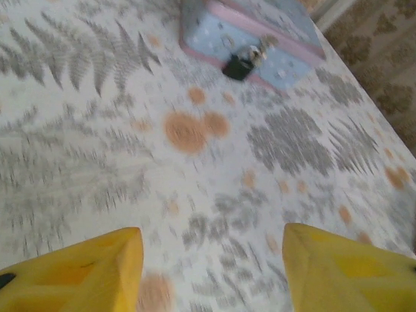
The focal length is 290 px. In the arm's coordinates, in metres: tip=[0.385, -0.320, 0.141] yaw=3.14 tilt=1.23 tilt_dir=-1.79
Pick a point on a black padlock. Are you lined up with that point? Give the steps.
Black padlock: at (238, 67)
Where the gripper would land if lowered straight down: (111, 306)
Gap right in the picture ~ 0.094 m
Gap up in the picture ~ 0.257 m
Picture right, in the arm's axes = (cos(yaw), sin(yaw)) = (cos(3.14), sin(3.14)) = (-1.000, 0.002)
Picture up, in the arm's axes = (-sin(yaw), cos(yaw)) = (-0.002, -1.000)
Move = gap right * picture right + gap up * picture up = 0.094 * (-1.000, 0.002) + 0.257 * (-0.002, -1.000) = (-0.095, -0.257) m
Target = tip + move = (0.385, -0.320) + (-0.095, -0.257) = (0.290, -0.577) m
Length of the move = sqrt((-0.095)**2 + (-0.257)**2) = 0.274 m
Lined up (within 0.02 m)? 0.274 >= 0.02, so no
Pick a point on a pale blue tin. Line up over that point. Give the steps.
Pale blue tin: at (264, 16)
Where the gripper would land if lowered straight down: (111, 306)
Gap right in the picture ~ 0.095 m
Gap up in the picture ~ 0.290 m
Picture right, in the arm's axes = (cos(yaw), sin(yaw)) = (cos(3.14), sin(3.14)) = (-1.000, 0.002)
Picture up, in the arm's axes = (-sin(yaw), cos(yaw)) = (-0.002, -1.000)
Move = gap right * picture right + gap up * picture up = 0.095 * (-1.000, 0.002) + 0.290 * (-0.002, -1.000) = (-0.096, -0.290) m
Target = tip + move = (0.385, -0.320) + (-0.096, -0.290) = (0.289, -0.610) m
Length of the move = sqrt((-0.096)**2 + (-0.290)**2) = 0.305 m
Lined up before moving (within 0.02 m)? 0.305 >= 0.02, so no
